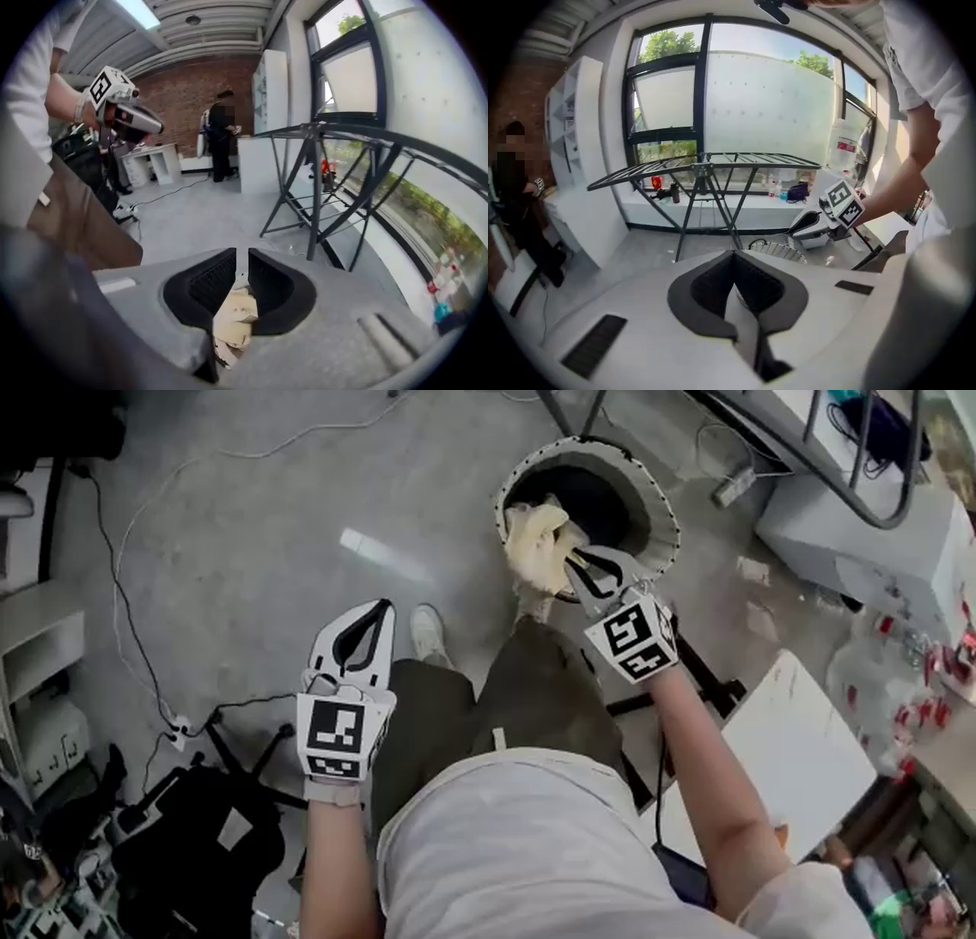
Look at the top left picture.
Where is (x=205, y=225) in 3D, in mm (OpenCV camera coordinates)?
(-354, 299, 1081)

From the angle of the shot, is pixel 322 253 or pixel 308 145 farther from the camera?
pixel 322 253

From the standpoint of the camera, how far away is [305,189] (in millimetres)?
1118

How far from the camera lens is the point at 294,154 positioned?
143.0 cm

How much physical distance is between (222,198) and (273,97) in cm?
138.7

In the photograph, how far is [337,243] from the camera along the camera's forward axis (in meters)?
0.687

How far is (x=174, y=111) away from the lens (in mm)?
1873

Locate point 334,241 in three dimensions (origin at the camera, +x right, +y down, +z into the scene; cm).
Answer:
(71.5, 36.2, 72.0)

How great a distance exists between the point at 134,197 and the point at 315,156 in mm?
2287

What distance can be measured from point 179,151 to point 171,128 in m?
0.522

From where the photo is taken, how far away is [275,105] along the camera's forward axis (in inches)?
44.45

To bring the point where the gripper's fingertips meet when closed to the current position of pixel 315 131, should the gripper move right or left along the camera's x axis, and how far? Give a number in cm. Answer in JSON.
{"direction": "right", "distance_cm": 21.4}

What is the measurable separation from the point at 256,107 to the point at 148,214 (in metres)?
2.298

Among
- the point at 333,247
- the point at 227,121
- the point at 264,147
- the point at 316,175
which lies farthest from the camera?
the point at 227,121

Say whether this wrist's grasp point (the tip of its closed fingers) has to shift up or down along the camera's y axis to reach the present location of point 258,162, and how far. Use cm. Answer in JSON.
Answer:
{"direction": "up", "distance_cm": 46.1}

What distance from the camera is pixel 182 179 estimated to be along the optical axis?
208.2 centimetres

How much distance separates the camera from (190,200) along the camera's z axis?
146.7cm

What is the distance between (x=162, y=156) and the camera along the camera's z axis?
189.3 centimetres

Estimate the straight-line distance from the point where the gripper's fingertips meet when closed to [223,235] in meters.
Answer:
0.939

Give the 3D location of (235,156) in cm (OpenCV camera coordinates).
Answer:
(-13.4, -76.3, 225.9)

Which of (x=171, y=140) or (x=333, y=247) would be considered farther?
(x=171, y=140)

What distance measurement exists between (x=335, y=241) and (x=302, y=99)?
5.129ft

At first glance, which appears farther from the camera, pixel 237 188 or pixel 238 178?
pixel 238 178

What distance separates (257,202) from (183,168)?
1.906m

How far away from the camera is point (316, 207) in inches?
14.15

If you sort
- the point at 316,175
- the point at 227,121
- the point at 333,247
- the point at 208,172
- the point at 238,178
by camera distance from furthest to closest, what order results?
1. the point at 208,172
2. the point at 238,178
3. the point at 227,121
4. the point at 333,247
5. the point at 316,175

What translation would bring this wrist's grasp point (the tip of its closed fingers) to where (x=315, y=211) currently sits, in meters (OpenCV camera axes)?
(0.265, 0.007, 0.259)
